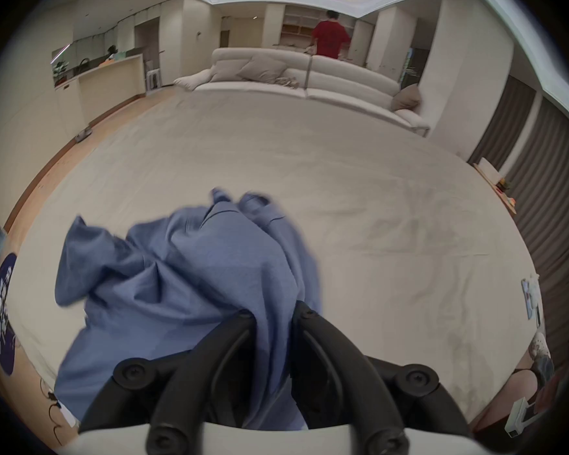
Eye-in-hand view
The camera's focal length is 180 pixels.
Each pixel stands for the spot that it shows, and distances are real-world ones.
| direct distance the spot at <381, 126>–the spot at <347, 219> | 27 inches |
| nearest to cam (the spot at <402, 127>|the spot at <408, 186>) | The spot at <408, 186> |
| the spot at <381, 126> camera depth | 26 inches |
| camera range to the spot at <339, 184> | 12 inches |
